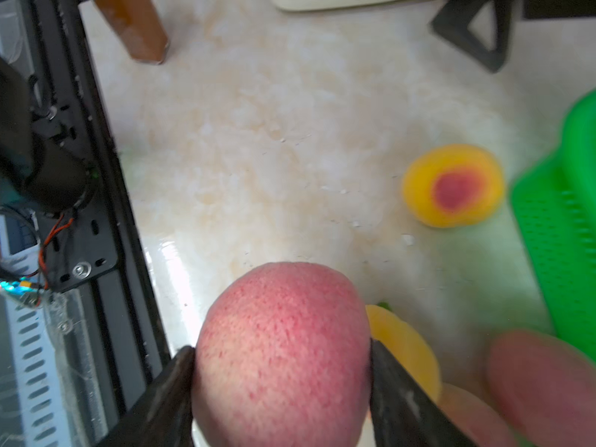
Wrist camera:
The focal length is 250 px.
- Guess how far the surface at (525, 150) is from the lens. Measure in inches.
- 12.2 inches
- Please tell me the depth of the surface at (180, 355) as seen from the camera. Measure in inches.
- 3.3 inches
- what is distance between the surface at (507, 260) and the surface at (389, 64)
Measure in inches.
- 9.9 inches
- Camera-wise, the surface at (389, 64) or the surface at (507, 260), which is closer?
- The surface at (507, 260)
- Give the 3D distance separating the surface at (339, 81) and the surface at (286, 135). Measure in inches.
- 3.8 inches
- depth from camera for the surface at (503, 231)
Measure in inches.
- 11.2 inches
